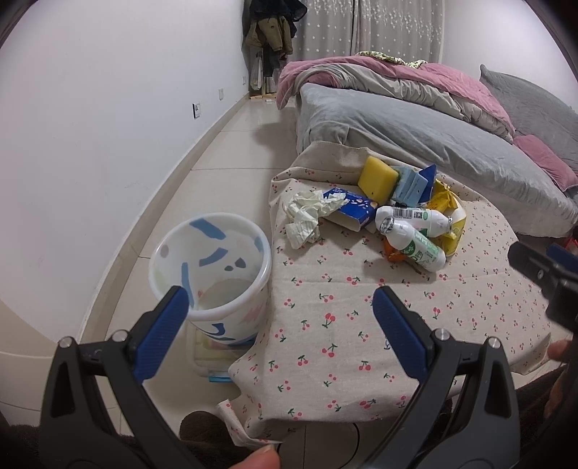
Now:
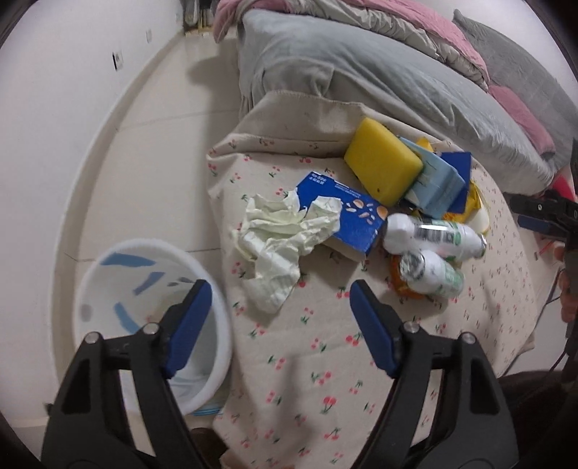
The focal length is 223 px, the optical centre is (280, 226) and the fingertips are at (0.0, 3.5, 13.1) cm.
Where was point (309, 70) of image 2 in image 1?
[334, 128]
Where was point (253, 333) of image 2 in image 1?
[285, 262]
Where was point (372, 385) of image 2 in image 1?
[366, 318]
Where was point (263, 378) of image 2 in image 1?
[285, 289]
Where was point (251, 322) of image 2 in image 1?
[285, 256]
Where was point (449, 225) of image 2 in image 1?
[420, 209]
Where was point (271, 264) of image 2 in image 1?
[302, 216]
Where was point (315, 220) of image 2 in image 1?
[329, 199]
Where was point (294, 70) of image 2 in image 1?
[326, 129]
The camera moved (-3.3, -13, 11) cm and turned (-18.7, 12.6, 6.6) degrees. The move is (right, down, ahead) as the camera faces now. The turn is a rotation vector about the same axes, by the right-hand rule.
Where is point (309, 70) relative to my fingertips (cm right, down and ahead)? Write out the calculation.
Same point in image 1: (334, 128)
Lens distortion: too large to triangulate
Depth ≈ 18.6 cm
Right of the camera ≈ 3.0 cm
Down from the camera ≈ -16.0 cm
Offset = (right, down, depth) - fingertips = (3.0, -16.0, 18.6) - (0.0, 3.5, 13.1) = (3.0, -19.5, 5.5) cm
Between the fingers? no
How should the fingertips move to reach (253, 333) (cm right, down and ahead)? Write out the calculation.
Same point in image 1: (285, 262)
Lens distortion: small
With the camera's turn undone = (285, 262) rotated by (18.7, -12.6, -6.6) degrees = (235, 190)
Disparity in y = 190 - 333 = -143 px
Pixels from centre = 190 - 226 = -36 px
Depth = (focal length * move down - pixels from centre * move ahead) / disparity = (223 * (-13) - (-36) * 11) / (-143) = (-2899 - (-396)) / (-143) = -2503 / (-143) = 17.5 cm
Right of the camera ≈ -2.3 cm
Down from the camera ≈ 9.2 cm
Offset = (right, down, depth) - fingertips = (-2.3, 9.2, 17.5) - (0.0, 3.5, 13.1) = (-2.3, 5.7, 4.4) cm
Between the fingers? no
